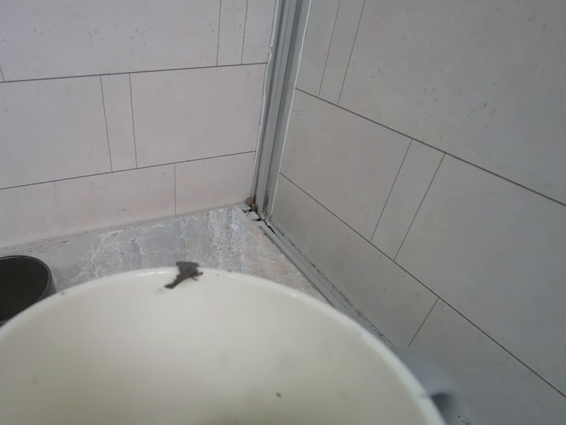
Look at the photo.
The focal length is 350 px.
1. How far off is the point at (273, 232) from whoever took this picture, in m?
0.63 m
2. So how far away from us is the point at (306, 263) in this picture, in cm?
57 cm
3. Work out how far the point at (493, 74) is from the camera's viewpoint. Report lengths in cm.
36 cm
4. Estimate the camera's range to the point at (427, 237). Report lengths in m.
0.42 m
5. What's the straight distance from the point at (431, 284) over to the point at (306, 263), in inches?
8 in
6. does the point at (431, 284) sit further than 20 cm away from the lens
yep
